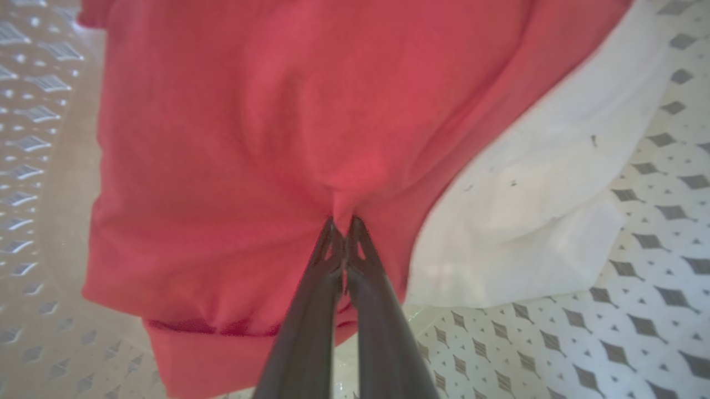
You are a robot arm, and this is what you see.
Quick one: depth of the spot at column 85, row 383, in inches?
4.8 in
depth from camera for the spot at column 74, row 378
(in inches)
4.7 in
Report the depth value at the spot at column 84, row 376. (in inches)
4.8 in
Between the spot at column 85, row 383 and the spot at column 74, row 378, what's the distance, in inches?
0.2 in
